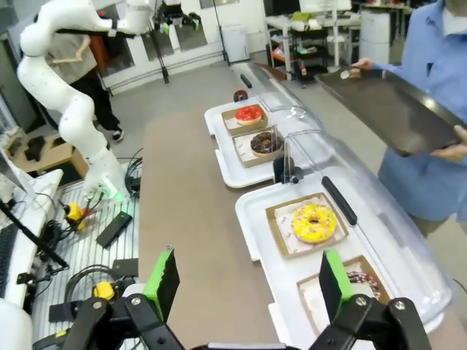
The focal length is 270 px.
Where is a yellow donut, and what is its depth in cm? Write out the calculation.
Pixel: (314, 222)
Edge pixels: (292, 224), (336, 224)
Apparent span = 336 − 292 = 44 px
Actual span ≈ 9.3 cm
Depth = focal length × actual span / apparent span = 270 × 9.3 / 44 = 57.1 cm
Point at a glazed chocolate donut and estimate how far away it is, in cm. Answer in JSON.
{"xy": [265, 144], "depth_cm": 75.7}
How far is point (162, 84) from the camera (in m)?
3.75
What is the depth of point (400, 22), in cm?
371.6
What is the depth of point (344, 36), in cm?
288.4
